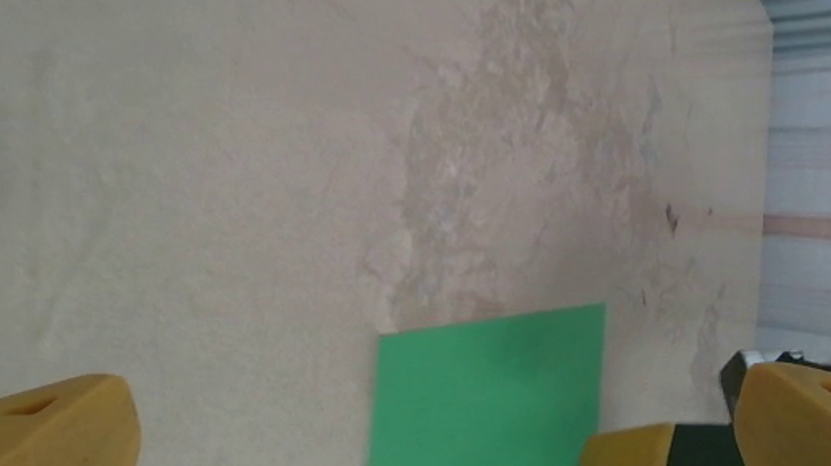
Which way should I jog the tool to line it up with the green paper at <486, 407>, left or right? right
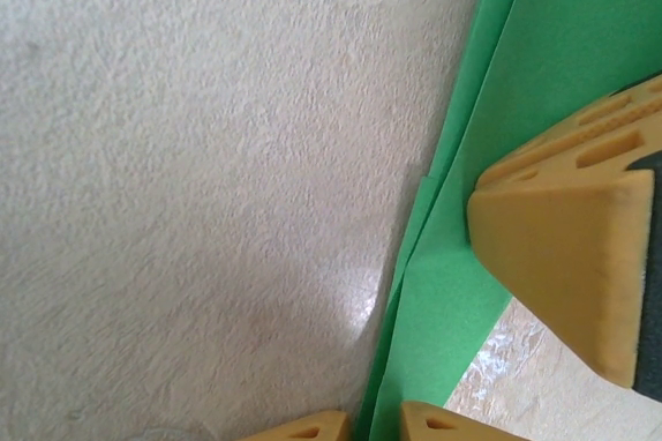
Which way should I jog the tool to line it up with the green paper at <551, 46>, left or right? right
